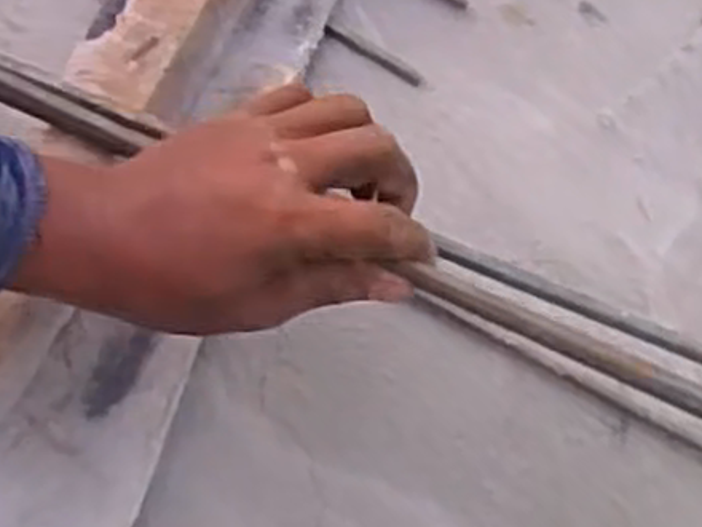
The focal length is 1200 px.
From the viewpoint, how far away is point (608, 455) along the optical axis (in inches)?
23.61

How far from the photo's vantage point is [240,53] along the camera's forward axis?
68.0 cm

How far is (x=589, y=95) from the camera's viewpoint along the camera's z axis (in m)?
0.685

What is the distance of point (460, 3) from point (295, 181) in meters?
0.266

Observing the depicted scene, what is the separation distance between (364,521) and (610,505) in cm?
12.1

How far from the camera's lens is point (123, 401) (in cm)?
60.7

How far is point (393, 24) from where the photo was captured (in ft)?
2.330

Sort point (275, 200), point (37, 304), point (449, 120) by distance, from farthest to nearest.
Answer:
point (449, 120), point (37, 304), point (275, 200)

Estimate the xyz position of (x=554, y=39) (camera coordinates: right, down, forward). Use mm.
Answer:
(121, -133, 702)

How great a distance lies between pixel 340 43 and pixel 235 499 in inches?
10.54

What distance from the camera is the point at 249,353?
0.632 metres

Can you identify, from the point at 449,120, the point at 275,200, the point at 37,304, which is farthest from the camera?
the point at 449,120

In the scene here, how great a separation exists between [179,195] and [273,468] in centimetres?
17.5

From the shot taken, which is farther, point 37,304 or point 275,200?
point 37,304

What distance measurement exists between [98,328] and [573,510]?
0.833 feet

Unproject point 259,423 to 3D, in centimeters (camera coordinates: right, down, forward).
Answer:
(-4.6, 8.0, 62.1)

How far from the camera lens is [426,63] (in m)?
0.696

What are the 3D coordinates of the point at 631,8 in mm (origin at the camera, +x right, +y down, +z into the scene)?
(168, -153, 705)

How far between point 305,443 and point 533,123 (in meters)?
0.221

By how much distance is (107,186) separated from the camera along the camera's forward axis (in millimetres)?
512

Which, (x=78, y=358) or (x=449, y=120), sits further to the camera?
(x=449, y=120)

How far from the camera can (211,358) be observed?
632mm
